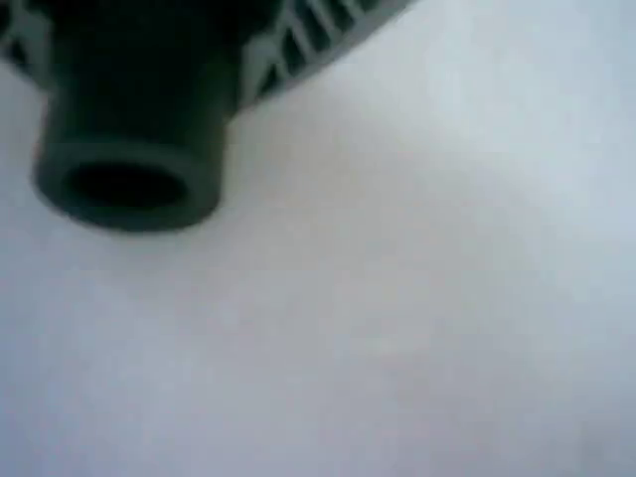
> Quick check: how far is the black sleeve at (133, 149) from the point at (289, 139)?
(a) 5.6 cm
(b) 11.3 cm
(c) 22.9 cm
a
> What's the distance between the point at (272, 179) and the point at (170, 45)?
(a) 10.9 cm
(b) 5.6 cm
b
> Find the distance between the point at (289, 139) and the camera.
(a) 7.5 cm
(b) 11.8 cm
b
